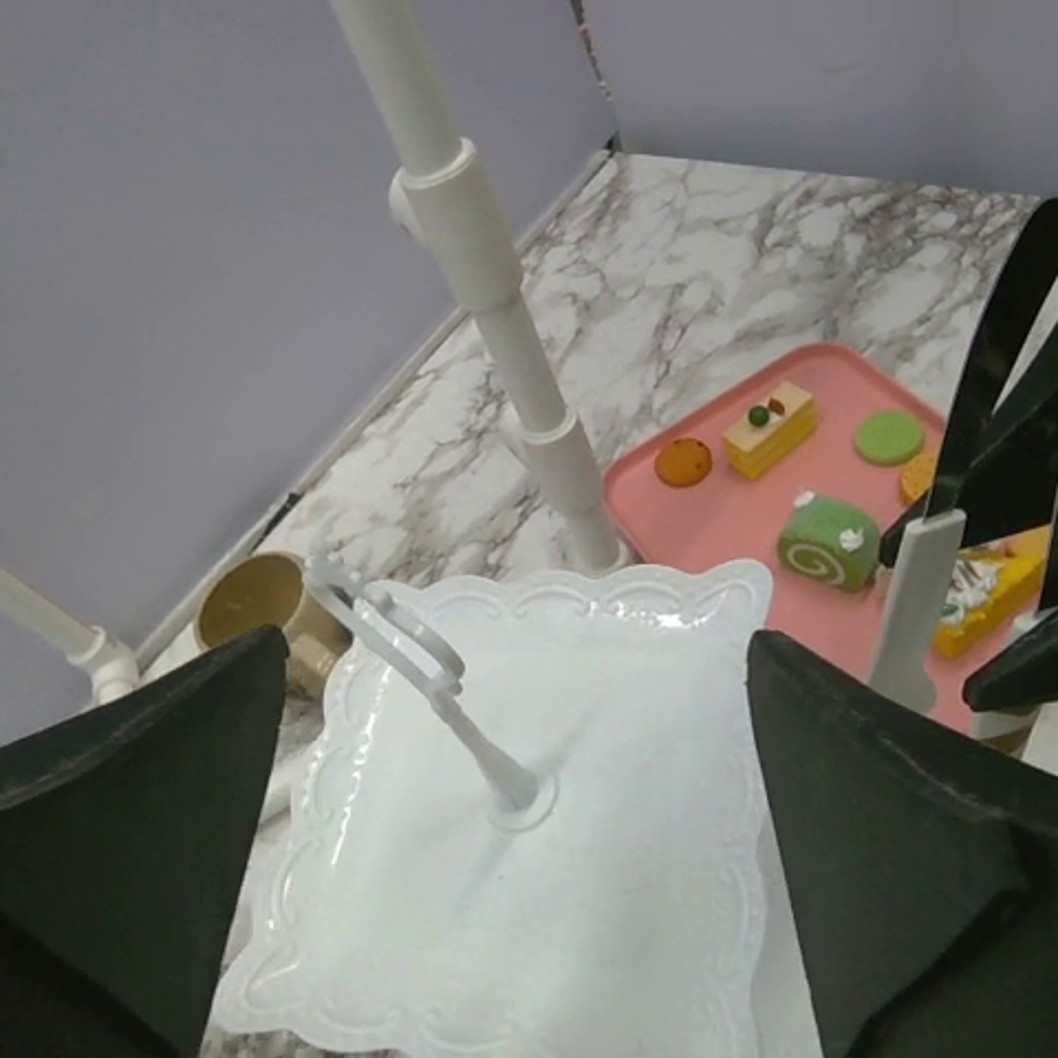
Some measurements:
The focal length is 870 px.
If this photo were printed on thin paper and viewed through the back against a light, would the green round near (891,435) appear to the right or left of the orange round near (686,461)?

left

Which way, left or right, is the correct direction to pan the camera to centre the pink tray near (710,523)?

right

